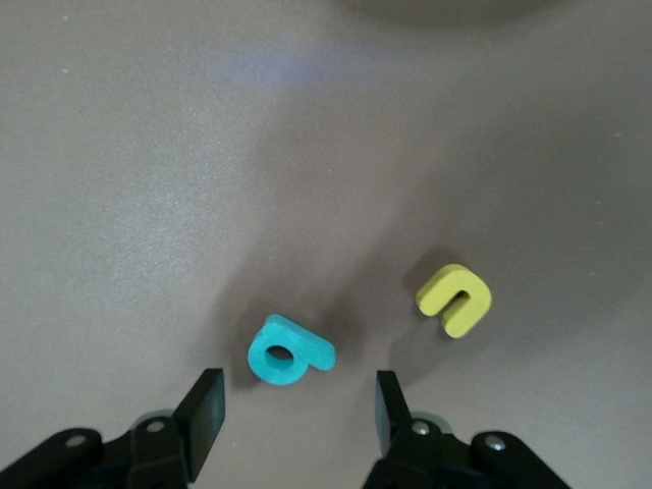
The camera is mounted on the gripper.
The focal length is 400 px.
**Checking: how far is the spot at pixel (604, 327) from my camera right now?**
Approximately 15.9cm.

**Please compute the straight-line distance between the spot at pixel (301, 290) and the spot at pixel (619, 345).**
Approximately 13.3cm.

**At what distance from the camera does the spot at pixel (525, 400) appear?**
The depth is 16.7cm.

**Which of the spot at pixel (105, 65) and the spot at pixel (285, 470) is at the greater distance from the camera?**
My answer is the spot at pixel (285, 470).

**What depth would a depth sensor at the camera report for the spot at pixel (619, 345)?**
The spot at pixel (619, 345) sits about 16.1cm away.

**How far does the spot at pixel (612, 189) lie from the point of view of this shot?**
That's 14.7cm.

